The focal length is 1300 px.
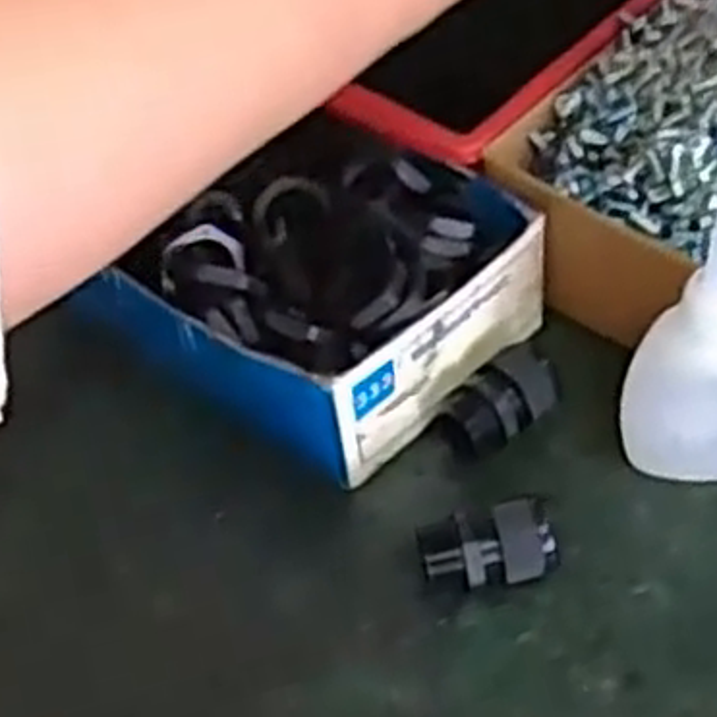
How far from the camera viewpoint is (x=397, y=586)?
40.2 cm

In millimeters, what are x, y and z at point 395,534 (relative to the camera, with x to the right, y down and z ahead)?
(12, 57, 417)

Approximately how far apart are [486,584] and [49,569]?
139 mm

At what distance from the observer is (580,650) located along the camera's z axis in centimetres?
37.9

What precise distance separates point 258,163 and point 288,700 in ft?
0.619

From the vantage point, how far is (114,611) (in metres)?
0.407

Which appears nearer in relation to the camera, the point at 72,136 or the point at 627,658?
the point at 72,136

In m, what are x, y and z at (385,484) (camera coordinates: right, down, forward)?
(0.009, 0.042, 0.429)

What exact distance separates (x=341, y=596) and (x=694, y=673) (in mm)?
111

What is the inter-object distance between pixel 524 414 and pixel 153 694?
0.149 meters

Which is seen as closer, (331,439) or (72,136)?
(72,136)

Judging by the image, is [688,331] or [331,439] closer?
[688,331]

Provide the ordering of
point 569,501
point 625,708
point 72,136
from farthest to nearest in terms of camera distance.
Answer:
point 569,501, point 625,708, point 72,136

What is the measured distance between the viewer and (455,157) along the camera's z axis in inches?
18.06

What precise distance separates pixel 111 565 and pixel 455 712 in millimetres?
122

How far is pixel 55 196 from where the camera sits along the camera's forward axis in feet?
0.998

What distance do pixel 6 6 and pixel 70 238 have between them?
5.2cm

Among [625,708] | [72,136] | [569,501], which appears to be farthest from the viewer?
[569,501]

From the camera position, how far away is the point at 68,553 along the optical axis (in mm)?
422

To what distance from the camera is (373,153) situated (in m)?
0.452

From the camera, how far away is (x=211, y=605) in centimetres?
40.6

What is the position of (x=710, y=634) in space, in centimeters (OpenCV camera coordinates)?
(10.6, 8.3, 37.9)

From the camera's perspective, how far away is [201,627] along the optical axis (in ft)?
1.313
